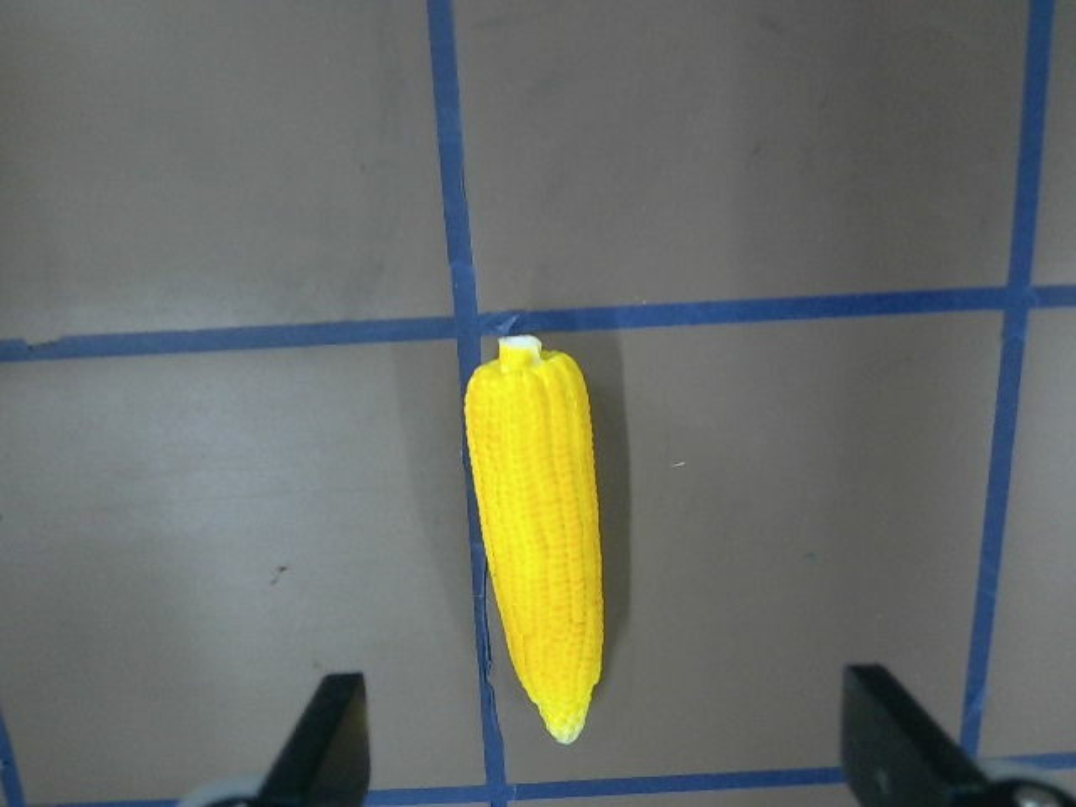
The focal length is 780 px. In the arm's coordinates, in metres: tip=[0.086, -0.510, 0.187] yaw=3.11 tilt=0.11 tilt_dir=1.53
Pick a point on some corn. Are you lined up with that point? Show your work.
Corn: at (540, 540)
Where the gripper would land: (573, 475)
Error right in the image ≈ -0.013 m
Error up in the image ≈ -0.025 m
Image right, in the arm's axes = (cos(yaw), sin(yaw)) = (cos(3.11), sin(3.11)) = (-1.000, 0.032)
Image up, in the arm's axes = (-sin(yaw), cos(yaw)) = (-0.032, -1.000)
Move = error right × image right + error up × image up = -0.013 × (-1.000, 0.032) + (-0.025) × (-0.032, -1.000) = (0.014, 0.025) m
Goal = tip + move = (0.086, -0.510) + (0.014, 0.025) = (0.100, -0.485) m
Length of the move = √(0.014² + 0.025²) = 0.029 m
Lined up (within 0.02 m)? 0.029 ≥ 0.02, so no
